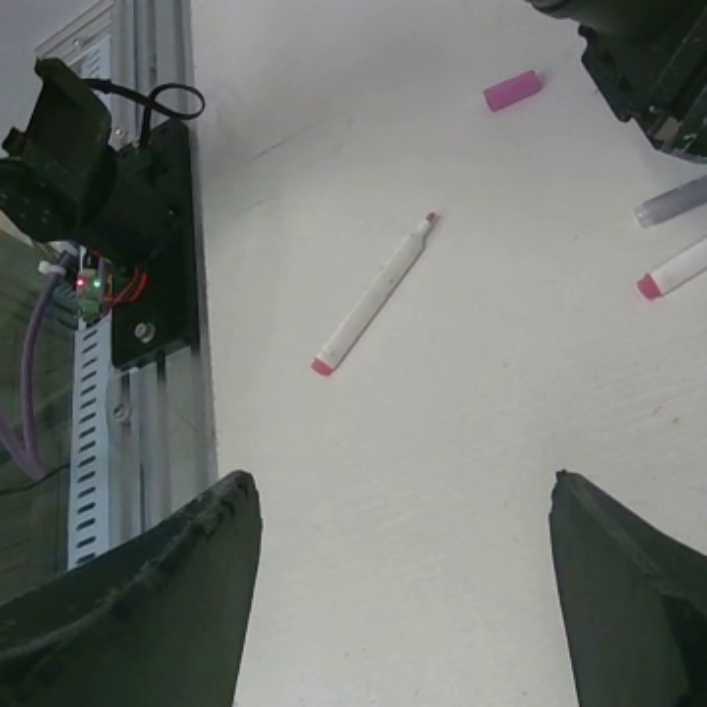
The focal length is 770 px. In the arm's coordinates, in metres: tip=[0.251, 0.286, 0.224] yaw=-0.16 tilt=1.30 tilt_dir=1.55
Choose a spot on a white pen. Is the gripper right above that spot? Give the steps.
White pen: pixel (413, 246)
Where the gripper would land: (633, 606)
Offset right in the picture ~ -0.099 m
Offset up in the picture ~ 0.202 m
Picture right, in the arm's axes = (cos(yaw), sin(yaw)) = (cos(-0.16), sin(-0.16)) = (0.987, -0.159)
Picture up, in the arm's axes = (-sin(yaw), cos(yaw)) = (0.159, 0.987)
Move = offset right * picture right + offset up * picture up = -0.099 * (0.987, -0.159) + 0.202 * (0.159, 0.987) = (-0.066, 0.215) m
Target = tip + move = (0.251, 0.286) + (-0.066, 0.215) = (0.185, 0.501) m
Distance to move = sqrt((-0.066)**2 + 0.215**2) = 0.225 m
Lined up (within 0.02 m)? 0.225 >= 0.02, so no
